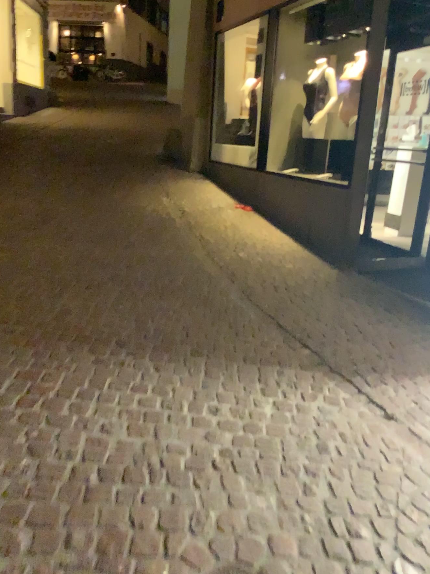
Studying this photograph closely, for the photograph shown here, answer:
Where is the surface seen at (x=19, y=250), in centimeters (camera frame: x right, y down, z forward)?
(-151, -29, 401)

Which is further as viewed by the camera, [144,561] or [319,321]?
[319,321]

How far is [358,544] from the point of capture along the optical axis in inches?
70.1

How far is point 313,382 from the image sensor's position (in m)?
2.86

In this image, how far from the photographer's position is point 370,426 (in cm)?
252

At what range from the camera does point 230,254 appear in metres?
4.71

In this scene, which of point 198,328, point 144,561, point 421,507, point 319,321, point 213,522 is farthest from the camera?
point 319,321

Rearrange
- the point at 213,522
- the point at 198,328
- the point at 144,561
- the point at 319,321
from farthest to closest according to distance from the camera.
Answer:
the point at 319,321 → the point at 198,328 → the point at 213,522 → the point at 144,561

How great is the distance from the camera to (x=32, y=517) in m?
1.67

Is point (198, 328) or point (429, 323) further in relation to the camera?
point (429, 323)

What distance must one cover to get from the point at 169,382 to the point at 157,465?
64cm

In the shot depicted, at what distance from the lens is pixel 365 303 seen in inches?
156

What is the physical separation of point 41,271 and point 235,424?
198 cm

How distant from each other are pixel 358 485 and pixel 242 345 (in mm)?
1207

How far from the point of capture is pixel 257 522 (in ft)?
5.94

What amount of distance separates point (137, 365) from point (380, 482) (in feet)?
4.23

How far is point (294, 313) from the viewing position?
3662mm

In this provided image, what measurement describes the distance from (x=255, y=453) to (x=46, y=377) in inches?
40.7

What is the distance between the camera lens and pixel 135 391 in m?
2.47

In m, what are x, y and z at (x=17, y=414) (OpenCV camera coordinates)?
(-0.82, 0.53, 2.15)

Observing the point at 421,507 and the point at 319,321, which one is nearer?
the point at 421,507

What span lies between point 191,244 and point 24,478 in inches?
127

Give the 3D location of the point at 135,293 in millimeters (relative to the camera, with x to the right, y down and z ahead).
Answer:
(-550, 48, 3570)
